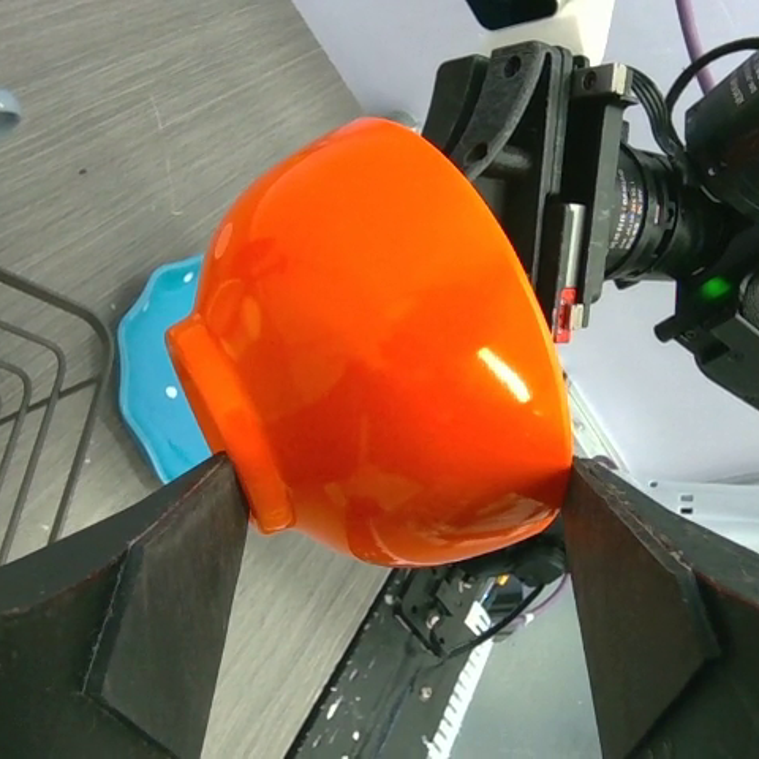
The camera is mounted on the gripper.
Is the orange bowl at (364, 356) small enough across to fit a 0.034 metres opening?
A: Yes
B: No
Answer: B
